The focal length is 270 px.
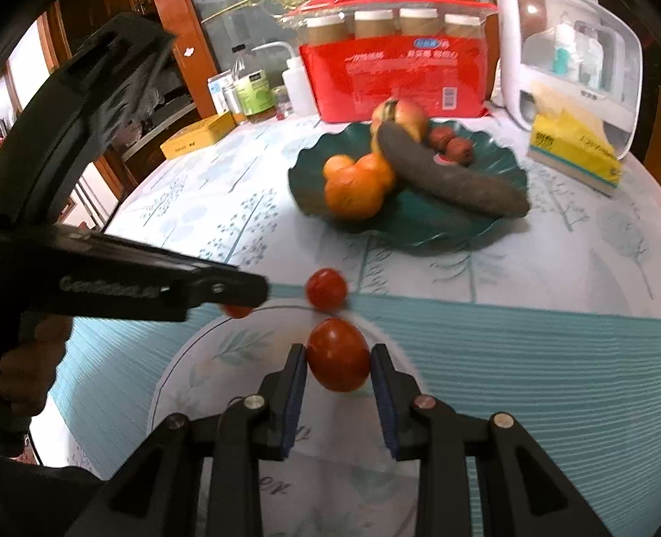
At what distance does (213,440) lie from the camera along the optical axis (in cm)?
6.2

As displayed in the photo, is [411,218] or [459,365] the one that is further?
[411,218]

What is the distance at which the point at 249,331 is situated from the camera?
0.18m

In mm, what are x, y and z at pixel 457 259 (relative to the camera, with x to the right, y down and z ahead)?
(94, -7, 183)

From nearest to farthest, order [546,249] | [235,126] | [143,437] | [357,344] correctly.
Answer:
[357,344], [143,437], [546,249], [235,126]

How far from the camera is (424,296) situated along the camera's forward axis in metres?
0.17

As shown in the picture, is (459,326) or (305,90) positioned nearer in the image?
(459,326)

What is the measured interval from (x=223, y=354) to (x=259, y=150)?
1.121 ft

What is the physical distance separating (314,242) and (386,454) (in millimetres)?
170

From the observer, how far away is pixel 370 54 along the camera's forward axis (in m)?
0.28

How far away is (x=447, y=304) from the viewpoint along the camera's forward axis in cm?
16.3

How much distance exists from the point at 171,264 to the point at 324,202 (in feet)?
0.57

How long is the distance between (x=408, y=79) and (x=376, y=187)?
265 millimetres

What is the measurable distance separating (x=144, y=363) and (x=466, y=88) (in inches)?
21.08

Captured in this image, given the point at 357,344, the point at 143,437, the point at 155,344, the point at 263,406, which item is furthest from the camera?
the point at 155,344

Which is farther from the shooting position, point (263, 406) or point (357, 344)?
point (357, 344)

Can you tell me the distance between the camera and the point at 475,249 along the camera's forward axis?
185mm

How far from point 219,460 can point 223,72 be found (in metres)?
0.79

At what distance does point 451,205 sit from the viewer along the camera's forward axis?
0.19 metres

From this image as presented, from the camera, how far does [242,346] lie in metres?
0.18

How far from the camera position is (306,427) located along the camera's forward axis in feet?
0.43

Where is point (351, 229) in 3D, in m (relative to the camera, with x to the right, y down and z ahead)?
(0.015, -0.029, 0.195)

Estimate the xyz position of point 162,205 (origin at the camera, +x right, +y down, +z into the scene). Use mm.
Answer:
(-279, -108, 372)
